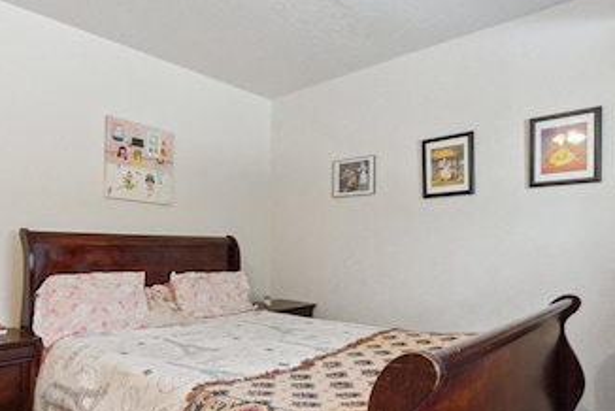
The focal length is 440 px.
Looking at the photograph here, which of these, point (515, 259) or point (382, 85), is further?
point (382, 85)

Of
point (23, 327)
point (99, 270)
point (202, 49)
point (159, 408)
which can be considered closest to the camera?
point (159, 408)

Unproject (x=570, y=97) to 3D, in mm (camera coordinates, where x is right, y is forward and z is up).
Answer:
(1455, 2919, 590)

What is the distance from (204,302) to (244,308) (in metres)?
0.35

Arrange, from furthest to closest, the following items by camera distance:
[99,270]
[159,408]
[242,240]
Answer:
[242,240] → [99,270] → [159,408]

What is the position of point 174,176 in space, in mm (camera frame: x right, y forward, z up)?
(-1078, 3420, 217)

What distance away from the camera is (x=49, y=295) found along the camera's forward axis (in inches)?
89.0

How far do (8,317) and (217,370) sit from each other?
5.24 ft

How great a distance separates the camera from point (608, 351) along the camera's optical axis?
2.66 meters

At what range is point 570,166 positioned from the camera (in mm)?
2856

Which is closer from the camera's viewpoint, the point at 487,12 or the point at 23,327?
the point at 23,327

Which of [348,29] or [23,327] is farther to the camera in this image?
[348,29]

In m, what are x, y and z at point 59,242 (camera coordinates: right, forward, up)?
(-1.53, 2.50, -0.23)

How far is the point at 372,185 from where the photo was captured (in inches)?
142

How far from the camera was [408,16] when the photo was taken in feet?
9.87

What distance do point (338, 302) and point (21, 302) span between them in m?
2.37

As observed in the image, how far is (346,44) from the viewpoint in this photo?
3.34 m

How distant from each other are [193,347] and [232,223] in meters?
1.92

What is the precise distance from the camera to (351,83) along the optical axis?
151 inches

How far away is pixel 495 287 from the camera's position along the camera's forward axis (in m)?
3.03

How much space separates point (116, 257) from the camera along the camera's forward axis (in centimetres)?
279

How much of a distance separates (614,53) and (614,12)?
225 millimetres

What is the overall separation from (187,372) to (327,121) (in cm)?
276
